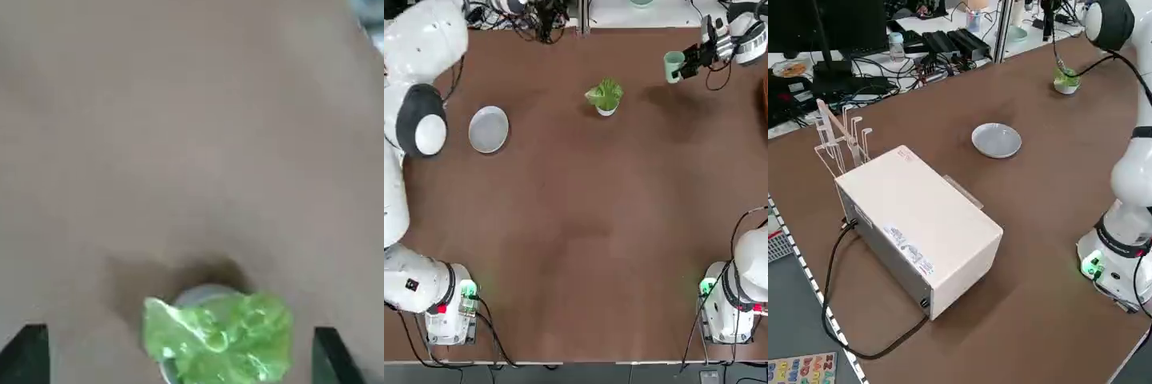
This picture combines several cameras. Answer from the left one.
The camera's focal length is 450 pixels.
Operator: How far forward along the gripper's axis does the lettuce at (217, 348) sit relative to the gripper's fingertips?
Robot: In the gripper's forward direction, the gap from the tips to the lettuce at (217, 348) measures 24.0 cm.
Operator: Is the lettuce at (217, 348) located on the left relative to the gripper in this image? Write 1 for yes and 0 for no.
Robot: 0
